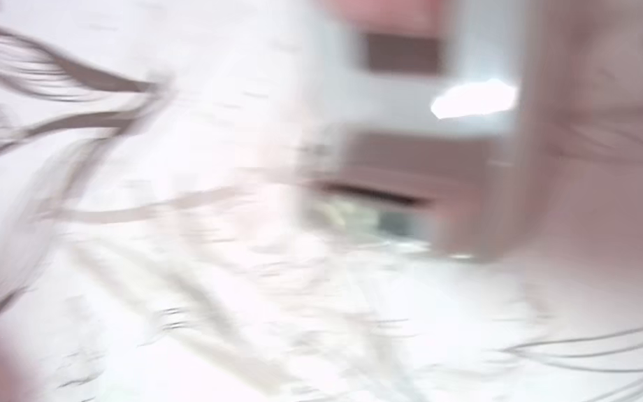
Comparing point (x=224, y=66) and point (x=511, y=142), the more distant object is point (x=224, y=66).
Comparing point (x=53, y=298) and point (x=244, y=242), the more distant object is point (x=53, y=298).
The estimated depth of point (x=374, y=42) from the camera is 10.5 cm.
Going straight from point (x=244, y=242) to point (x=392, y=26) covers 10.5 cm.
